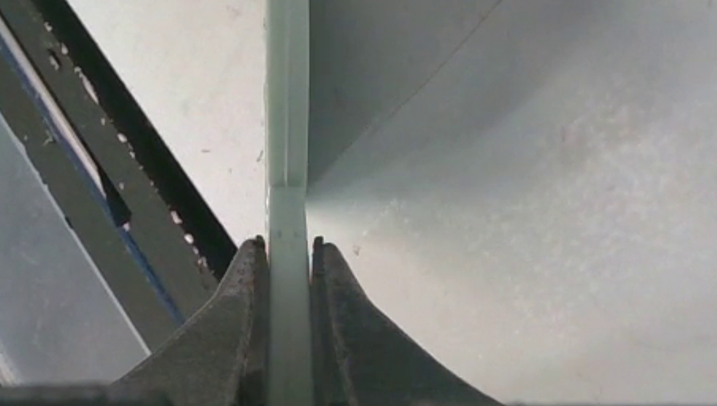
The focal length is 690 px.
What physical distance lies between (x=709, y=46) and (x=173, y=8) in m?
0.212

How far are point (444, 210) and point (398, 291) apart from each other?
45mm

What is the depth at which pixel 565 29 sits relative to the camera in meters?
0.184

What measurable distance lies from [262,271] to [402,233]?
0.136 meters

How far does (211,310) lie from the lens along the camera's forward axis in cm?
10.3

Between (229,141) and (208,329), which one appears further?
(229,141)

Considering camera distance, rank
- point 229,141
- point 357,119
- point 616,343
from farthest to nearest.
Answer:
point 229,141, point 357,119, point 616,343

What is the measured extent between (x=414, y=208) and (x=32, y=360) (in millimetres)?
535

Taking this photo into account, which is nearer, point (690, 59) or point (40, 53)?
point (690, 59)

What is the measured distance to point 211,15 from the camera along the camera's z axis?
10.87 inches

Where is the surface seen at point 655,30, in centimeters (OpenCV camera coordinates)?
(7.2, -4.2, 17.0)

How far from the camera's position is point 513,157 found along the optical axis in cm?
21.0

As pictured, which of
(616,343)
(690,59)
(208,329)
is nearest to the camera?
(208,329)

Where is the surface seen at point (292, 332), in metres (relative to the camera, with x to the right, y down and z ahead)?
(-0.010, 0.019, 0.100)

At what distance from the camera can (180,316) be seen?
1.297 feet

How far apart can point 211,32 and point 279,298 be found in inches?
7.81

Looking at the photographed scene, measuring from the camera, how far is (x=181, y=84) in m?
0.308

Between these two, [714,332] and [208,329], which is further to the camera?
[714,332]

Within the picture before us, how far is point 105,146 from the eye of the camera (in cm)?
37.5

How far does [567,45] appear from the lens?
0.186 m

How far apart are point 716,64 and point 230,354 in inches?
5.37

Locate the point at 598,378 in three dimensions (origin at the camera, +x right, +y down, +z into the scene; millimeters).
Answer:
(74, 54, 222)

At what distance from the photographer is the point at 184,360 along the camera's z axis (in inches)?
3.28
